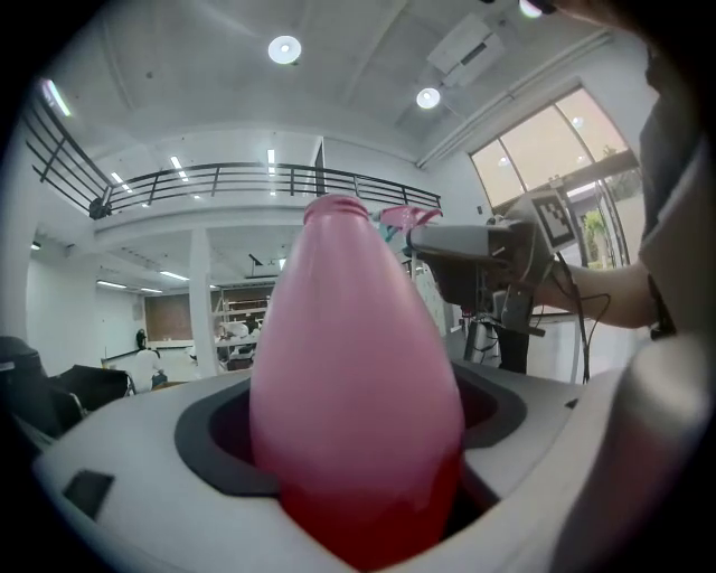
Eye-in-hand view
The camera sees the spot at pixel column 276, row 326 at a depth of 2.5 inches.
